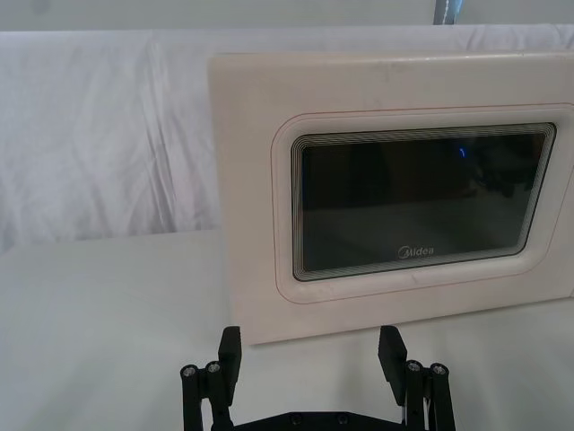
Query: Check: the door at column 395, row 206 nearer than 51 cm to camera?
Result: Yes
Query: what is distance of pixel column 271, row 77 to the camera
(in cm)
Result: 22.9 cm
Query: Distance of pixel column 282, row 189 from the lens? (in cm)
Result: 26.5 cm
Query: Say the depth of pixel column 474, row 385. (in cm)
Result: 29.5 cm
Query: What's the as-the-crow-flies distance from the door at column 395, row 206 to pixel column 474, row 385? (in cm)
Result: 16.4 cm
